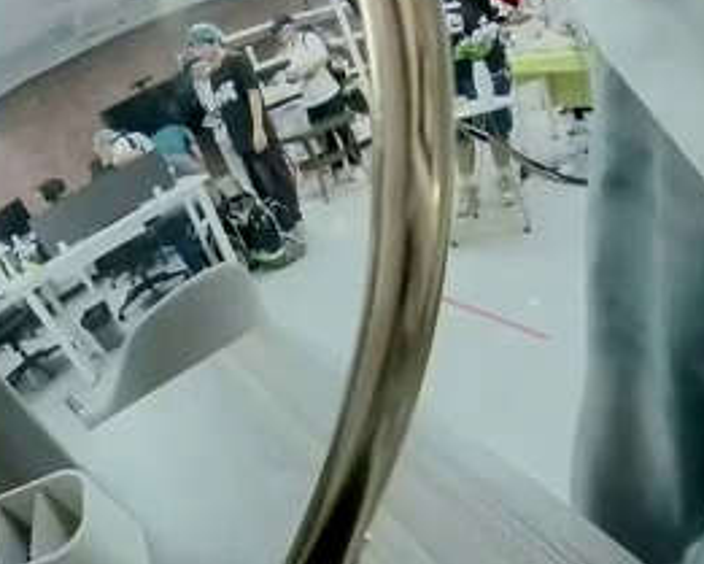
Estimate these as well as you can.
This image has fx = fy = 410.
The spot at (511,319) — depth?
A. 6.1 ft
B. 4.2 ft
A
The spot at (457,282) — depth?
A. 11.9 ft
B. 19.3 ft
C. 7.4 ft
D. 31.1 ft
C
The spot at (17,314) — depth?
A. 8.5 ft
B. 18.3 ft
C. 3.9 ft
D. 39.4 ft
A
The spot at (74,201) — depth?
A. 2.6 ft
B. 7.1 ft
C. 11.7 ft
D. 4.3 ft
B
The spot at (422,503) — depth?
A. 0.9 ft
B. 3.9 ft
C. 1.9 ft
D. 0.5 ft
A
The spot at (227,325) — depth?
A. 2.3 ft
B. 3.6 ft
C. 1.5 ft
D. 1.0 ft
A
